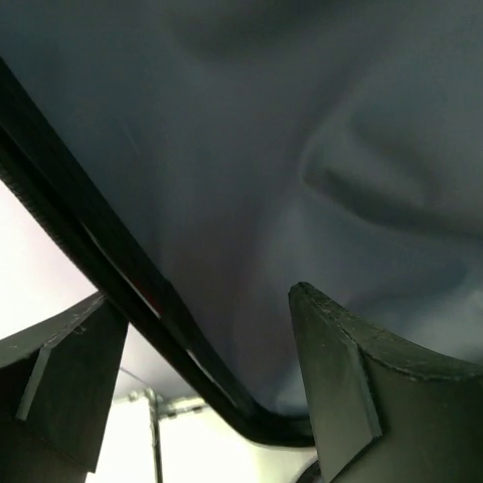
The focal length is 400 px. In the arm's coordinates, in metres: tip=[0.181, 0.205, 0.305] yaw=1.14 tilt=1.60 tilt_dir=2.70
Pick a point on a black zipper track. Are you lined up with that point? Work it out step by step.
Black zipper track: pixel (174, 334)
Spot straight below the gripper: (271, 429)
Gap right in the image ~ -0.021 m
Gap up in the image ~ -0.005 m (measured in the arm's xy plane; from this camera angle, the point appears above the landing spot)
Image right, in the arm's axes = (cos(yaw), sin(yaw)) = (cos(1.14), sin(1.14)) = (0.418, 0.909)
Image up, in the arm's axes = (-sin(yaw), cos(yaw)) = (-0.909, 0.418)
Move = gap right * image right + gap up * image up = -0.021 * (0.418, 0.909) + (-0.005) * (-0.909, 0.418) = (-0.004, -0.021) m
Target = tip + move = (0.181, 0.205) + (-0.004, -0.021) = (0.177, 0.184) m
Length of the move = sqrt((-0.004)**2 + (-0.021)**2) = 0.021 m
Lined up (within 0.02 m)? 0.021 >= 0.02, so no
